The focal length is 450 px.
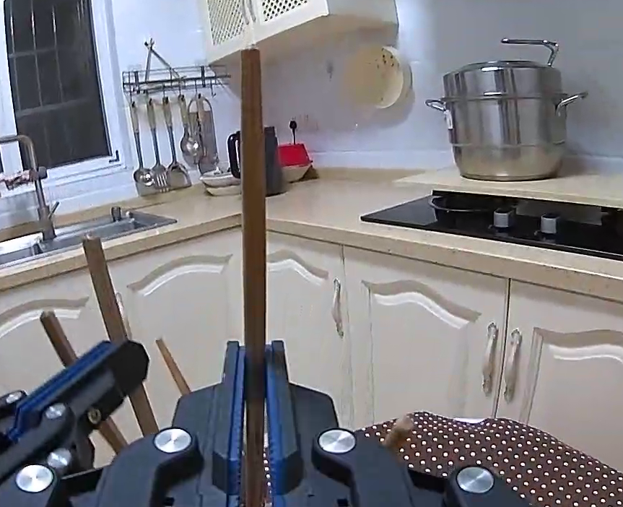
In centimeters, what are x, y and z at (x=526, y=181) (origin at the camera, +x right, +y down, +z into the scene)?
(45.0, -14.4, 84.1)

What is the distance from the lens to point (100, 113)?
5.155 feet

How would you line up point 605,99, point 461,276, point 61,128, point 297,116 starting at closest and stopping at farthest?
1. point 461,276
2. point 605,99
3. point 61,128
4. point 297,116

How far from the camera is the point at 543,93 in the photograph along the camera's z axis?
2.561ft

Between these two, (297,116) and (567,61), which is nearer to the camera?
(567,61)

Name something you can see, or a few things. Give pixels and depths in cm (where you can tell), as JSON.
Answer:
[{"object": "brown dotted cloth", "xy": [576, 490], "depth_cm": 30.8}, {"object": "kitchen counter", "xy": [503, 253], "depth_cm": 69.8}, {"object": "black hob", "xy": [541, 227], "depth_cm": 74.1}, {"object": "steel pot", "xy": [504, 123], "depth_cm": 83.6}, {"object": "sink", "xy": [37, 253]}]

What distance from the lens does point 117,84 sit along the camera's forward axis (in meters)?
1.54

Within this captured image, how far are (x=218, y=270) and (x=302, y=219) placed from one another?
323 mm

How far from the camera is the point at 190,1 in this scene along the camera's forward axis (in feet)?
5.35

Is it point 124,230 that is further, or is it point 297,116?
point 297,116

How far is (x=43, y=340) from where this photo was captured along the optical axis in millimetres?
959

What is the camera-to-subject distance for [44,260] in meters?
0.97

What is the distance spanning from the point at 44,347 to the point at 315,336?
0.71m

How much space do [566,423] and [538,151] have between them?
0.53 metres

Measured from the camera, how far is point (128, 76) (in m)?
1.53

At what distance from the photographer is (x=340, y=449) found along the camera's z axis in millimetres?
81

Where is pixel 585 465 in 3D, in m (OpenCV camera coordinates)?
(0.269, 0.200, 0.332)

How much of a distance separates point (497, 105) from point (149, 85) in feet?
4.31
